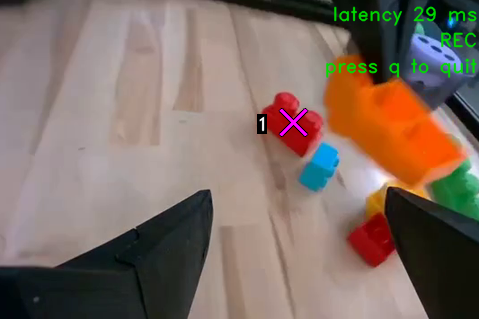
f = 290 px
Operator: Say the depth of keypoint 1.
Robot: Approx. 306 mm.
